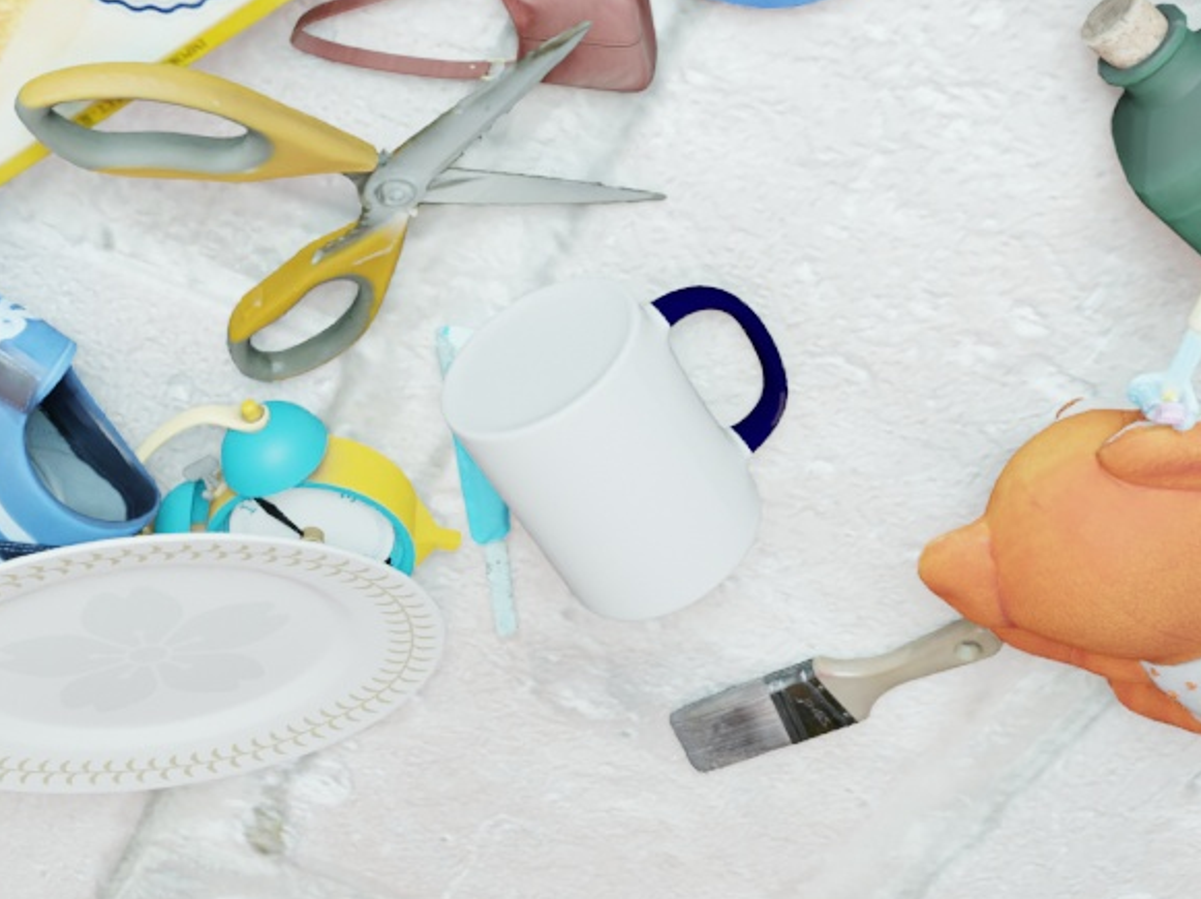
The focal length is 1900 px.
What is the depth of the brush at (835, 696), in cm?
77.8
